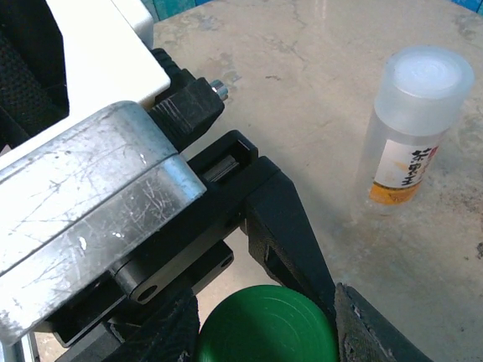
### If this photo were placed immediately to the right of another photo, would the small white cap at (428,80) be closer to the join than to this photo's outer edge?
No

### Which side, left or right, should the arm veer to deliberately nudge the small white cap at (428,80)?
Right

